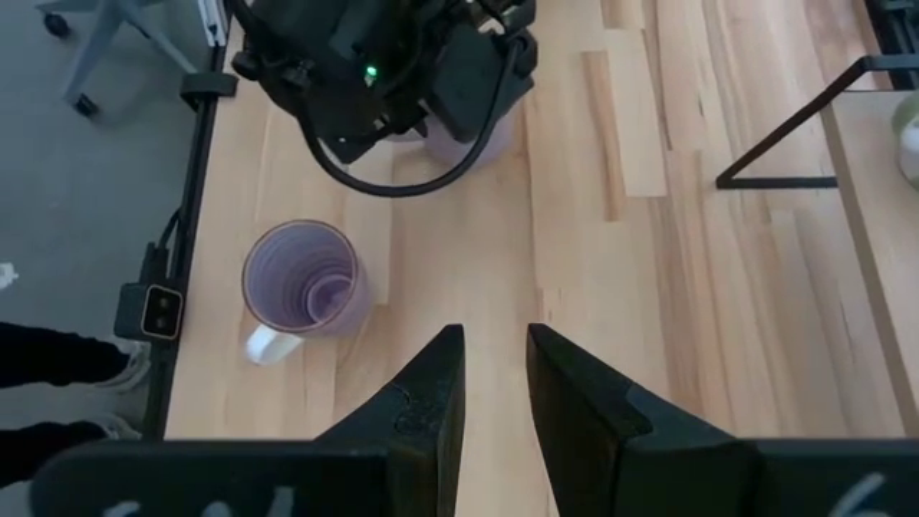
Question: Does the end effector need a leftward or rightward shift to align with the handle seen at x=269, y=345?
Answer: Left.

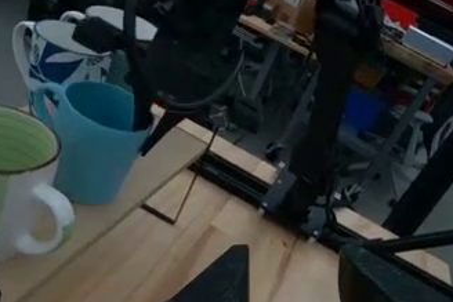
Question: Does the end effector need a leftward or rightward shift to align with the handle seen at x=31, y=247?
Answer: Left.

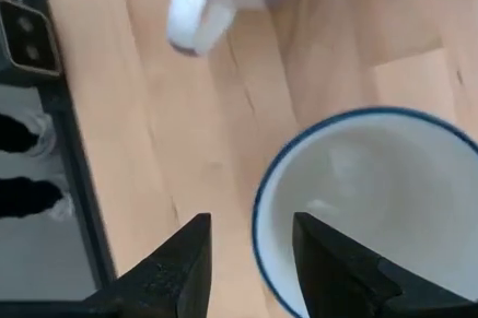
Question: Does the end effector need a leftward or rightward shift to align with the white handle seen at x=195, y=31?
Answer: Left.

